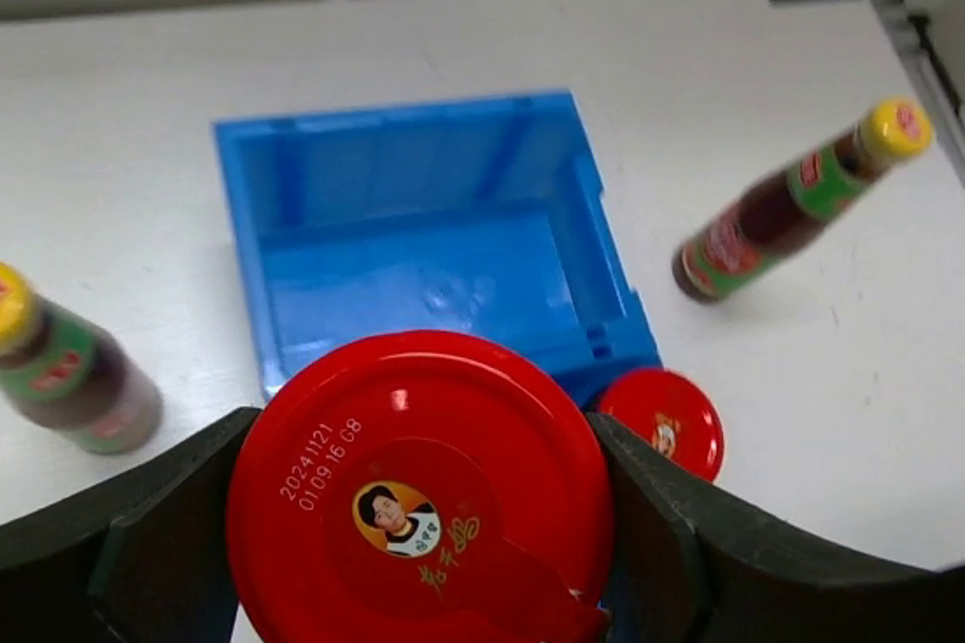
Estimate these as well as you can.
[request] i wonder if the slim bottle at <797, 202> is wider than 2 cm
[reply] Yes
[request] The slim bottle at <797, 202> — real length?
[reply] Approx. 19.6 cm
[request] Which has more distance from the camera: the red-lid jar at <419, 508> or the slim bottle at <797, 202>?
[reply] The slim bottle
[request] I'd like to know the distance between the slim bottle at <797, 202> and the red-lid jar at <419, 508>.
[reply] Approx. 37.2 cm
